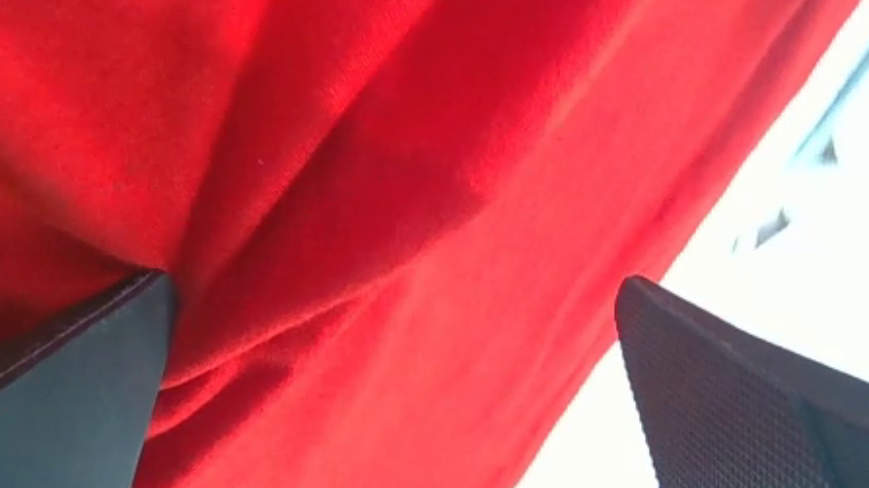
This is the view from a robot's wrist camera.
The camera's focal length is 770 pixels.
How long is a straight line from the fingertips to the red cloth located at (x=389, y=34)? 4.9 cm
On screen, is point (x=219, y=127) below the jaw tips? no
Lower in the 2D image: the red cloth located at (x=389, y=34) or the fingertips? the fingertips
